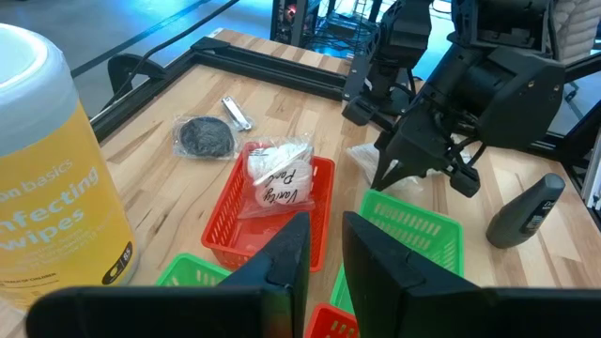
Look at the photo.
1. When adding a border on one side to centre the green basket at (191, 271), which side is left without a border, right or left?
right
2. In a 1x2 grid whose cells are indexed by decreasing x, which cell contains the green basket at (191, 271), column 1 or column 0?
column 1
3. If this image were split down the middle into two tiles, which tile would lack the dark grey roll-on bottle at (516, 222), left or right?
left
